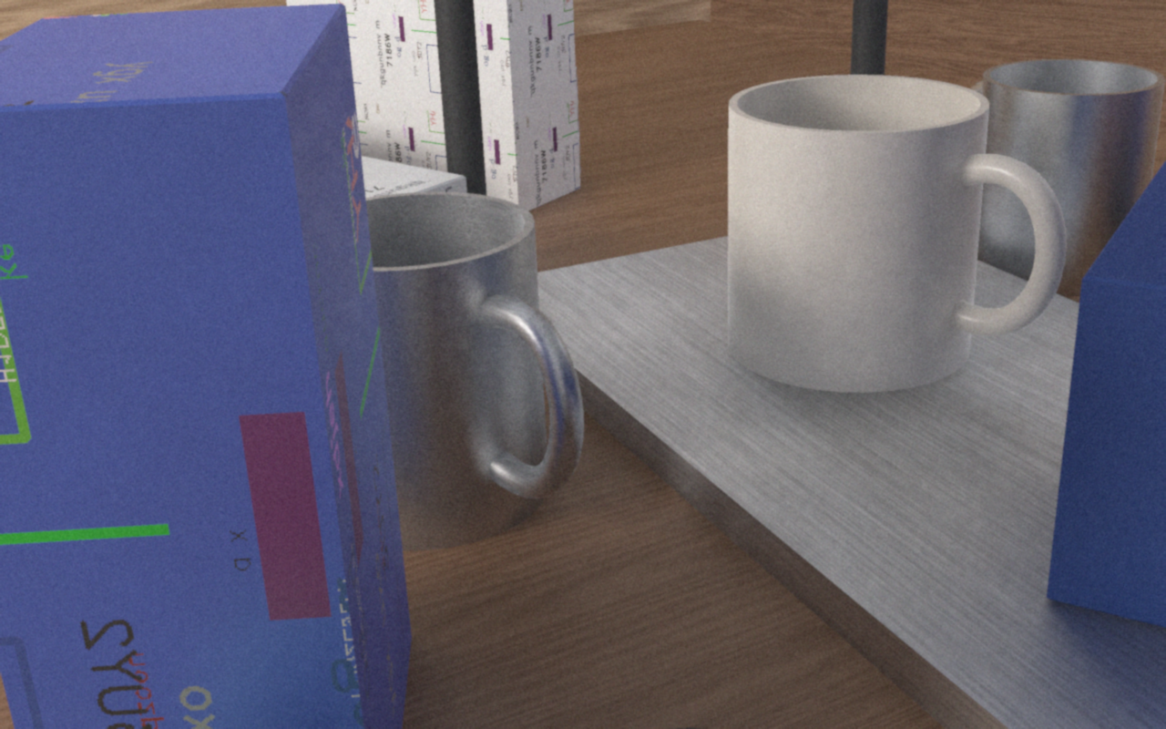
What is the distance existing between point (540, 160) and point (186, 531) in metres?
0.518

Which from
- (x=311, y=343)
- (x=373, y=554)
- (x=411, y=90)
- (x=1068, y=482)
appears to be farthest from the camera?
(x=411, y=90)

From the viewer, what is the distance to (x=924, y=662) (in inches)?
13.66

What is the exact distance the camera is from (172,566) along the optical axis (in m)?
0.264

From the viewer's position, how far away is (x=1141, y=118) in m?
0.585

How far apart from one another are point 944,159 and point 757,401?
104 millimetres

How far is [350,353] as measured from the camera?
293 millimetres

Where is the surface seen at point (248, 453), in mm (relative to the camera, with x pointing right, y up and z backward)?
(-62, -16, -256)

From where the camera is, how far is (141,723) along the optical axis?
0.278 m

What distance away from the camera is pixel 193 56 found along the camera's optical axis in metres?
0.264

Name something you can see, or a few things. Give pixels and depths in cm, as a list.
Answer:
- mug (869, 231): 46.8 cm

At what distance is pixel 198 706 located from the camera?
0.277 meters

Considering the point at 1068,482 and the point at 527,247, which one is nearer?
the point at 1068,482

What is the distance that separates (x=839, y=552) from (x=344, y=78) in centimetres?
19.2

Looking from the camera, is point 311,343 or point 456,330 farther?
point 456,330

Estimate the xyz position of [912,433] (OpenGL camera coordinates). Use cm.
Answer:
(11.0, -2.3, -46.1)

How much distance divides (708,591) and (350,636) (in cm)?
15.6

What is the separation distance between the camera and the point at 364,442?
1.014 feet
